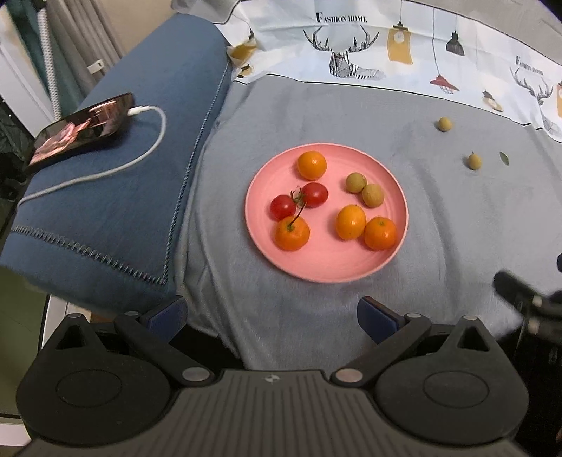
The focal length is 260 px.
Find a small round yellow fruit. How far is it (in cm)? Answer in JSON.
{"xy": [373, 194], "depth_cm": 30.9}
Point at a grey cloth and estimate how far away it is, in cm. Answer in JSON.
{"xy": [475, 224], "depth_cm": 29.1}
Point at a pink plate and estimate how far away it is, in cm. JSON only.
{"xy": [326, 259], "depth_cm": 29.6}
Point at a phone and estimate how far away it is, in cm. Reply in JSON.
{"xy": [73, 135], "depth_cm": 21.1}
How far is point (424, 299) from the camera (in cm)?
26.3
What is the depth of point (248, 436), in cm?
4.0
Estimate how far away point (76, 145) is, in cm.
20.4
